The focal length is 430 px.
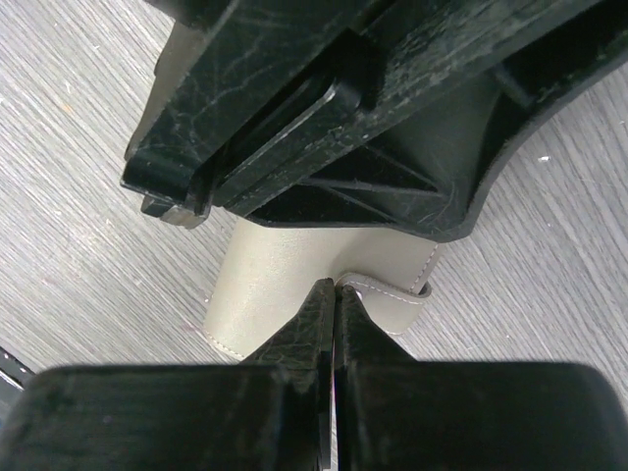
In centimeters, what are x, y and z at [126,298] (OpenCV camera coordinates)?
(-9.3, 3.2, 21.6)

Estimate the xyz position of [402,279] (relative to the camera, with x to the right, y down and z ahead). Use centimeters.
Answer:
(3.4, 1.7, 16.0)

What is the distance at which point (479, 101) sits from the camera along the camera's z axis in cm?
7.6

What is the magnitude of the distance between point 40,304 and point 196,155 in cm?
20.9

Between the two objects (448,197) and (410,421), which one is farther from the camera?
(448,197)

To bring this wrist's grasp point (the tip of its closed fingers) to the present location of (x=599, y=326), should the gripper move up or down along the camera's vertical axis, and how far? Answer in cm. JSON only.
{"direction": "down", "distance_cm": 1.9}

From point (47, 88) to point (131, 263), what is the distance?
8.0 centimetres

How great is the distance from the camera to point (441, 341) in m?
0.191

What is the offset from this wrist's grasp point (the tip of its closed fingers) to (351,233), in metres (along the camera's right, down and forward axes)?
(0.006, -0.021, 0.002)

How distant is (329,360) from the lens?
82mm

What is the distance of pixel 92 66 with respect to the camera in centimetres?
16.3

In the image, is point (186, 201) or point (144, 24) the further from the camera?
point (144, 24)

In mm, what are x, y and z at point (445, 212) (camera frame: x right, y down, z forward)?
(38, -7, 119)

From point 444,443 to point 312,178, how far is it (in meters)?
0.063

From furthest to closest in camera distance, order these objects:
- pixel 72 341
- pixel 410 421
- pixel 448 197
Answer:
pixel 72 341 → pixel 448 197 → pixel 410 421

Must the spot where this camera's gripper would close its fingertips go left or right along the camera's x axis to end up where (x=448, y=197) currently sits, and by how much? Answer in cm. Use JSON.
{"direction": "right", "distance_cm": 2.8}

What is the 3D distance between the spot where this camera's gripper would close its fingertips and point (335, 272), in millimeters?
10

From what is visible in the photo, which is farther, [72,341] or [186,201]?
[72,341]

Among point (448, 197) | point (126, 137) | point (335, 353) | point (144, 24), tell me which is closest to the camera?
point (335, 353)

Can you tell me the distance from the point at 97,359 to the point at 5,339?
0.055 metres

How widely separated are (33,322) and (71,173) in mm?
101

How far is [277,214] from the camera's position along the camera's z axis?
0.102 meters

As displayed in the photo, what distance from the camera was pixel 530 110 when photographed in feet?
0.203

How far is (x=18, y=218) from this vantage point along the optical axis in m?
0.205

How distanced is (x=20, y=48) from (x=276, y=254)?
0.123m

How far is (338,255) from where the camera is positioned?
0.154 meters

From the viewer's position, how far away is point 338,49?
5.6 centimetres
